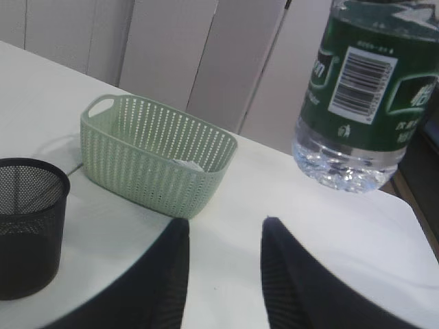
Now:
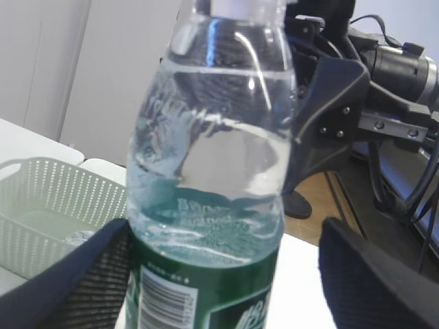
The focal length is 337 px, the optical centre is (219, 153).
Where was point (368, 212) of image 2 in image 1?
[422, 182]
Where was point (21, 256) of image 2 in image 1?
[126, 176]
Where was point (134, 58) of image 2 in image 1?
[184, 22]
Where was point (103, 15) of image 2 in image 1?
out of view
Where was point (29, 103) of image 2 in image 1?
[88, 69]
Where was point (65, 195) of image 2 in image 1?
[151, 132]
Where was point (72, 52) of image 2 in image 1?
[125, 19]
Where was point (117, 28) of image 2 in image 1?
out of view
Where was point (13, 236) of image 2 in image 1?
[120, 157]
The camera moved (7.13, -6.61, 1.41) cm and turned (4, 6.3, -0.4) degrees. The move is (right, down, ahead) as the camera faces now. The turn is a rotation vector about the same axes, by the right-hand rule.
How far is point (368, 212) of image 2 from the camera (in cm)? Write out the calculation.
Match in image 1: (422, 182)
Lens distortion: small
Corrected for the turn = (422, 182) rotated by (-4, -6.3, 0.4) degrees = (376, 205)
Disparity in x = 376 - 368 = 8 px, too small to triangulate
Depth ≈ 334.5 cm
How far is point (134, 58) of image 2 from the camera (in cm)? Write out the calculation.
Match in image 1: (184, 22)
Lens distortion: small
Corrected for the turn = (184, 22) rotated by (-4, -6.3, 0.4) degrees = (148, 46)
Disparity in x = 148 - 134 = 14 px
Pixels from centre = 148 - 219 = -71 px
Depth = (focal length · move right - pixels from centre · move ahead) / disparity = (337 · 7.13 - (-71) · 1.41) / 14 = (2402.81 - (-100.11)) / 14 = 2502.92 / 14 = 178.8 cm
